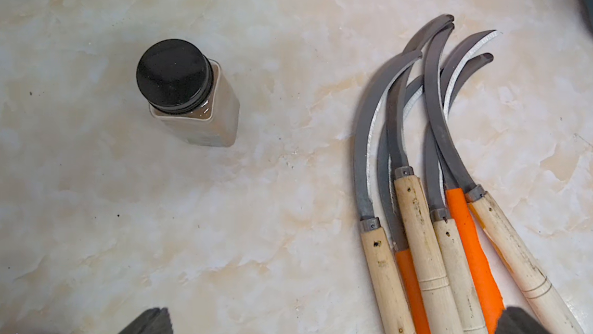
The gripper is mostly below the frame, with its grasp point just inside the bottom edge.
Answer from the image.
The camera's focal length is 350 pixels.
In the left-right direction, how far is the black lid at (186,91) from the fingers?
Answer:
That's 0.086 m to the left.
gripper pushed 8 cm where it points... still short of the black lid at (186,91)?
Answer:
yes
